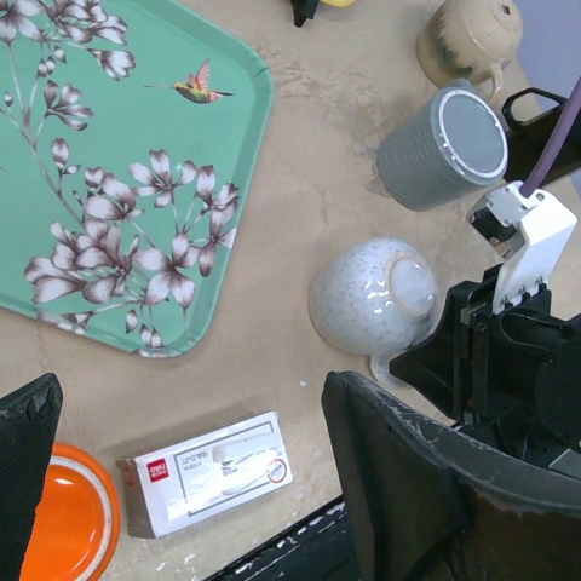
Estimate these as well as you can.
Q: To push the green floral tray near (6, 144) aside, should the gripper travel along the left or right part of the frame?
A: Left
Q: After spinning the image a full circle, would the green floral tray near (6, 144) lie right or left of centre?
A: Left
